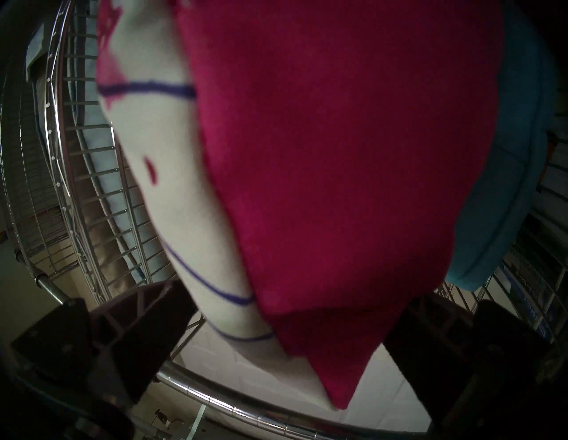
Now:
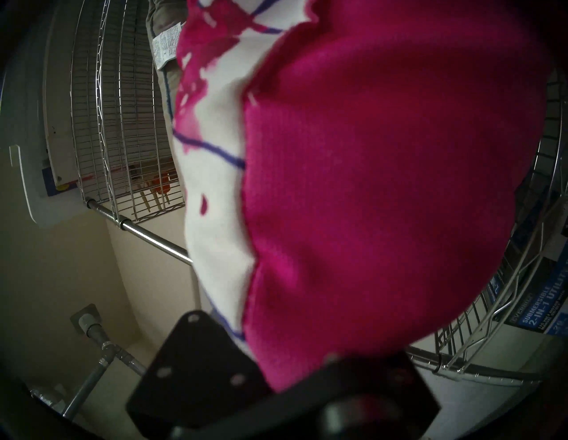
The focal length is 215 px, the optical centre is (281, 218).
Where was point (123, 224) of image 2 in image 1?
[38, 281]
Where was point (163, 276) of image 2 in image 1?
hidden
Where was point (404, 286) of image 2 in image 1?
moved
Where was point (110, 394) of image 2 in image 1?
out of view
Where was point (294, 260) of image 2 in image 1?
moved
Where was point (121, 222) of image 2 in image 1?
[36, 277]
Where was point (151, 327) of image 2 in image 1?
hidden
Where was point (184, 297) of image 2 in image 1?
hidden
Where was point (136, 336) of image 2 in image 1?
hidden
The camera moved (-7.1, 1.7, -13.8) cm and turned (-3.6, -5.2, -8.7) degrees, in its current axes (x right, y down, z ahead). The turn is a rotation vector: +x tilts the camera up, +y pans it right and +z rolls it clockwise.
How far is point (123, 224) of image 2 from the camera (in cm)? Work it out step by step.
Match in image 1: (38, 281)
Lens distortion: too large to triangulate
Estimated depth ~ 50.2 cm
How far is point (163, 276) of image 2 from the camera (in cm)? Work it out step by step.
Match in image 1: hidden, so can't triangulate
Estimated depth ~ 153.7 cm
